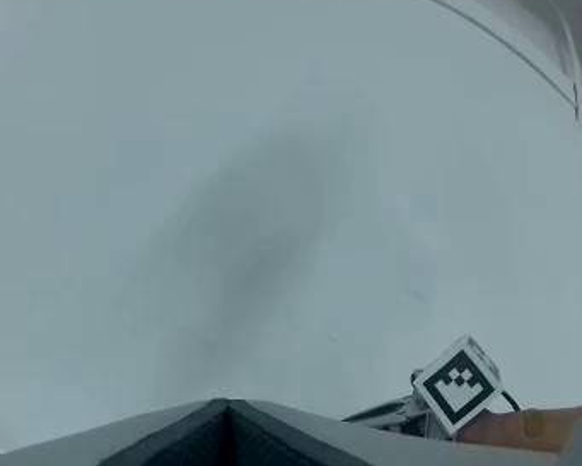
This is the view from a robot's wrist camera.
(1) Tell me how far into the scene the point at <448, 410> sits, measured from the camera.
[1] 14.4 centimeters
[2] 20.6 centimeters
Solution: [2] 20.6 centimeters
(2) Tell me how far into the scene the point at <371, 55> sits, measured from the camera.
[1] 150.8 centimeters
[2] 65.4 centimeters
[3] 99.3 centimeters
Solution: [2] 65.4 centimeters
(3) Tell me how far into the scene the point at <207, 352> sits, measured from the camera.
[1] 52.5 centimeters
[2] 12.9 centimeters
[3] 26.0 centimeters
Solution: [1] 52.5 centimeters
(4) Tell me how far into the scene the point at <325, 372> sits, measured from the camera.
[1] 26.1 centimeters
[2] 56.3 centimeters
Solution: [2] 56.3 centimeters
(5) Tell me how far into the scene the point at <87, 207> sits, measured from the camera.
[1] 51.0 centimeters
[2] 75.3 centimeters
[3] 164.5 centimeters
[4] 111.3 centimeters
Solution: [1] 51.0 centimeters
